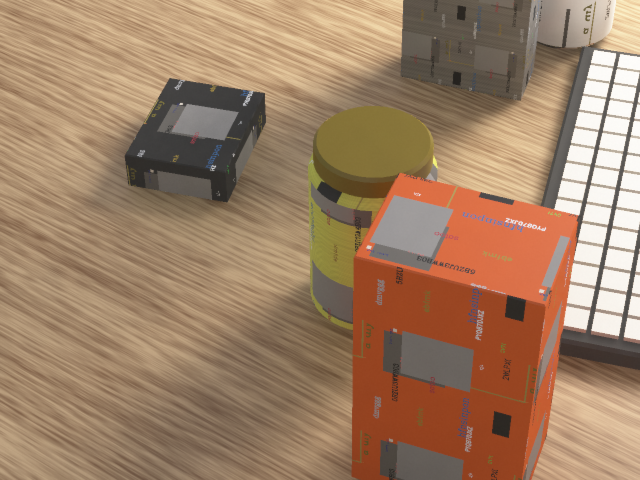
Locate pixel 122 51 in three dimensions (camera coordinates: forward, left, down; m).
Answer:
(1.080, 0.149, -0.142)

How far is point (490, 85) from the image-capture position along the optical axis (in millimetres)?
1030

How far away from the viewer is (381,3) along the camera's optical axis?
1.12 meters

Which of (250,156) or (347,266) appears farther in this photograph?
(250,156)

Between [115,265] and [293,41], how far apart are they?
0.27 meters

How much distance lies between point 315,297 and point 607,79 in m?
0.30

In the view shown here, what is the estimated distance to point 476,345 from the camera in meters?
0.68

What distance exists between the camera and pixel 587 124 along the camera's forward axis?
98.3cm

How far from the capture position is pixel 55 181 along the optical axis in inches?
38.19

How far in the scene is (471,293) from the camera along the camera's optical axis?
658 mm

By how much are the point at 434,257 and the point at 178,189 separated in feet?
1.06

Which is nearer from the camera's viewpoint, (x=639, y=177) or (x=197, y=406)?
(x=197, y=406)

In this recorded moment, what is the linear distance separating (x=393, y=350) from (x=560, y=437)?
0.497 ft

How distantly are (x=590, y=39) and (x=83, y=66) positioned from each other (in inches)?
14.88

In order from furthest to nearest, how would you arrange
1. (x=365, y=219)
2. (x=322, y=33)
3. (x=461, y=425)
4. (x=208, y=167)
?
1. (x=322, y=33)
2. (x=208, y=167)
3. (x=365, y=219)
4. (x=461, y=425)

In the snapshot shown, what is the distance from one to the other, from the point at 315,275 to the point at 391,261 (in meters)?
0.19

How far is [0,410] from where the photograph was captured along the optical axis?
2.696 feet

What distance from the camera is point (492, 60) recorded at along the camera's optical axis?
3.330 ft

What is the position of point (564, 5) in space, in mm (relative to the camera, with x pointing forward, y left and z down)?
(1044, -178, -171)

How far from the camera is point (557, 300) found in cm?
68.6

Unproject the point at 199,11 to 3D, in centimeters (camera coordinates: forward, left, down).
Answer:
(111.8, 9.4, -17.8)

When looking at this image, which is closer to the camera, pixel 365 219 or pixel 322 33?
pixel 365 219

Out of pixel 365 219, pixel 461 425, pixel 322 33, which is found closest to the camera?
pixel 461 425
